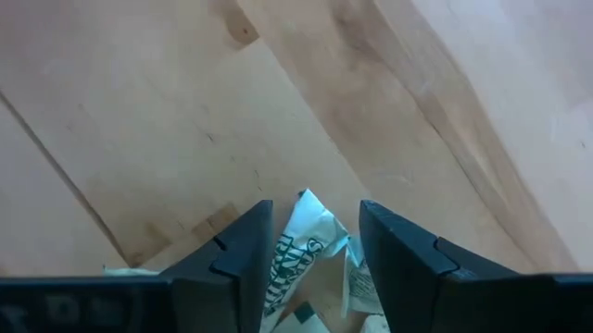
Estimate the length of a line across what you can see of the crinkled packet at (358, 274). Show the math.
Physical size ~ 2.9 cm
Endpoints: (355, 237), (362, 311)
Apparent size = sqrt((362 - 355)**2 + (311 - 237)**2) = 74 px
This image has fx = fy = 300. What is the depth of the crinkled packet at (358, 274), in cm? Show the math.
Distance from the camera = focal length * physical size / apparent size = 300 * 2.9 / 74 = 11.8 cm
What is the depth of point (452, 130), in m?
0.118
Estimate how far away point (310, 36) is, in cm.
11.3
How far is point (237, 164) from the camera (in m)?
0.111
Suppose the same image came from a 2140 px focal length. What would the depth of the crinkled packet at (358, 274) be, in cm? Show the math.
Distance from the camera = focal length * physical size / apparent size = 2140 * 2.9 / 74 = 83.9 cm
